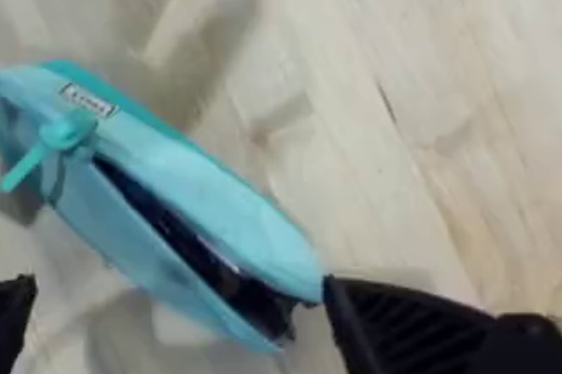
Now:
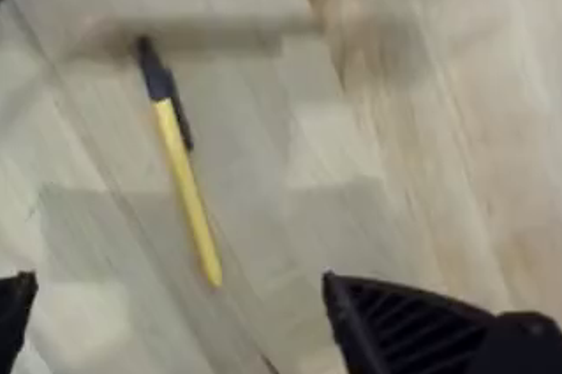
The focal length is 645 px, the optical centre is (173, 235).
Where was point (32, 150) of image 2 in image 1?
out of view
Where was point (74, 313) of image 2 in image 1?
out of view
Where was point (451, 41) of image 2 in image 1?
out of view
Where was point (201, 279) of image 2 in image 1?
out of view
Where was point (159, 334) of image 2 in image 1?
out of view
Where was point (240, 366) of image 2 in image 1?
out of view
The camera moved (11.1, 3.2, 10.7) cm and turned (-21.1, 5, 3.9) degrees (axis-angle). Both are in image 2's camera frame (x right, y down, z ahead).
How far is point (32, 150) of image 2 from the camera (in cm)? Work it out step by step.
In image 1: out of view, so can't triangulate
Depth by eye ≈ 34.8 cm
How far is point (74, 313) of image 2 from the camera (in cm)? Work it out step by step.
In image 1: out of view, so can't triangulate
Depth by eye ≈ 38.5 cm
